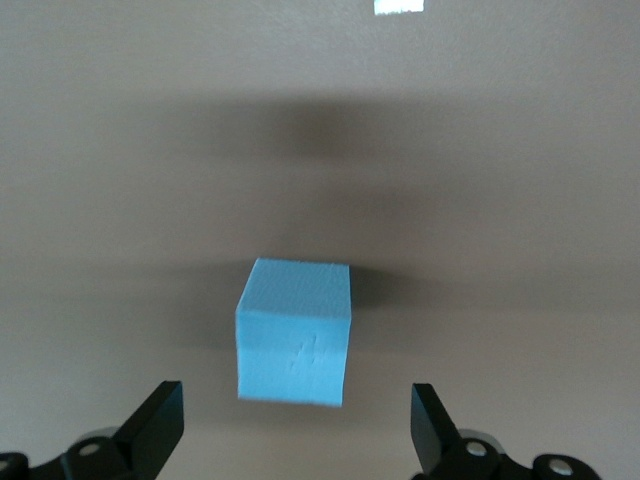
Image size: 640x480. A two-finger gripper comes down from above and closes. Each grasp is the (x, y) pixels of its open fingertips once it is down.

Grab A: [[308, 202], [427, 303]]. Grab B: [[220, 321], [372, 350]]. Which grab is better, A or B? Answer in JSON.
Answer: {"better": "B", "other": "misses"}

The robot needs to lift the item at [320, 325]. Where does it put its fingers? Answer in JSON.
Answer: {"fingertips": [[230, 320], [364, 331]]}

